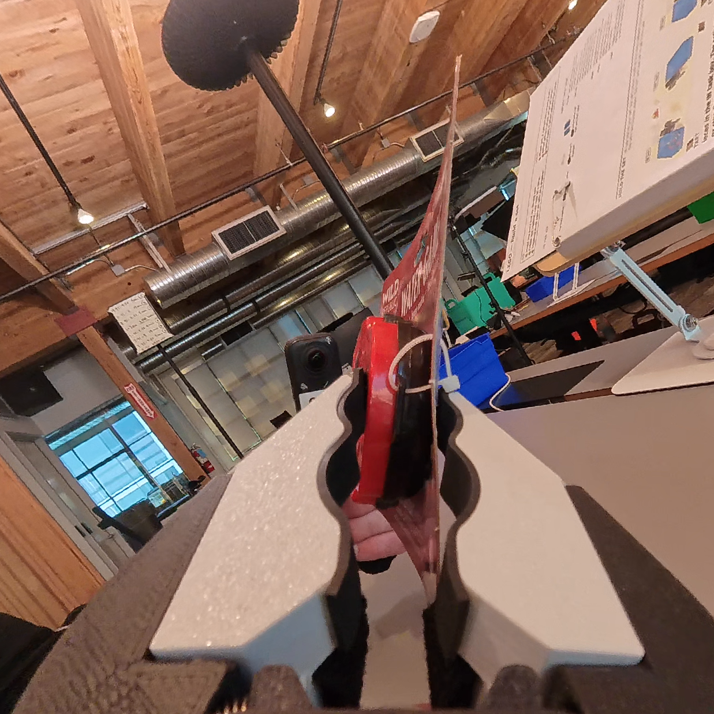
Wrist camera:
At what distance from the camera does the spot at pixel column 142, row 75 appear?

3.19 metres or so.

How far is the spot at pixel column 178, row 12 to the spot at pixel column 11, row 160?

Somewhere around 3.10 metres.

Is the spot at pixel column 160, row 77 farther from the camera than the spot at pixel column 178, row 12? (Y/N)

Y

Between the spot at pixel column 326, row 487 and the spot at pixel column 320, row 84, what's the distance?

It comes to 5.49 metres.

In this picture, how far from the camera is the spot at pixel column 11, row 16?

It's 2.93 metres away.

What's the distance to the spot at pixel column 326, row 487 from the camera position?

Estimated at 0.09 metres.

